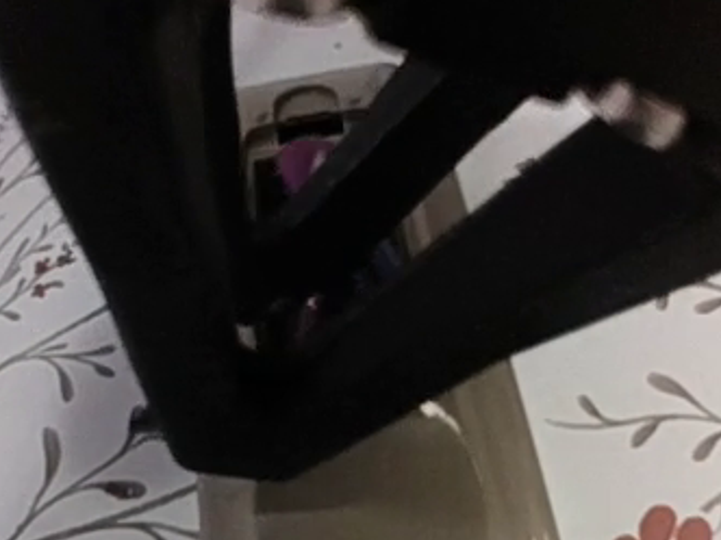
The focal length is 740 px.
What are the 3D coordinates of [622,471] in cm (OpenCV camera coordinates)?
(4.2, 3.2, 11.1)

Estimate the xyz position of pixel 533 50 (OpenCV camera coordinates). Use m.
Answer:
(0.009, -0.012, 0.039)

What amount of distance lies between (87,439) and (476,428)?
2.75 inches

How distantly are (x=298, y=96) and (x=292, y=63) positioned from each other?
0.044 m

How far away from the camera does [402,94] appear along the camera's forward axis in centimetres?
9.2

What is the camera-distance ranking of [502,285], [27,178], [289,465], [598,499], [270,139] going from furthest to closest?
[27,178] > [270,139] > [598,499] > [289,465] > [502,285]

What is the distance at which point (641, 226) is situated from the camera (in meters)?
0.052

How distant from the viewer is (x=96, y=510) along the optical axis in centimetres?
11.5

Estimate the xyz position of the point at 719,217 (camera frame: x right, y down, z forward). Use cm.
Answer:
(2.5, -0.4, 4.7)

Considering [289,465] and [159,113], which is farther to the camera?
[289,465]

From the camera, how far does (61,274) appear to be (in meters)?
0.146

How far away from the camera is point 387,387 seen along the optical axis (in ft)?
0.228

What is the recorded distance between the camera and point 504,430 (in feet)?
0.324

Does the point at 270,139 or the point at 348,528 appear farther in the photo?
the point at 270,139

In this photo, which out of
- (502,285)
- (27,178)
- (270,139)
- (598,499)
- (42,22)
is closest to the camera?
(42,22)

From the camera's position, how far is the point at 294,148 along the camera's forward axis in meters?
0.127

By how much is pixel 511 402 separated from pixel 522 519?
1.8 cm

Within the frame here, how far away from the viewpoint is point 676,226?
50mm

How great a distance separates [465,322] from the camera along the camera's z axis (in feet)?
0.204

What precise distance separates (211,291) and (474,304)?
22mm

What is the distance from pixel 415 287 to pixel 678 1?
3.8cm

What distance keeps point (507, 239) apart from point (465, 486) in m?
0.042

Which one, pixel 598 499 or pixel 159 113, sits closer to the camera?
pixel 159 113
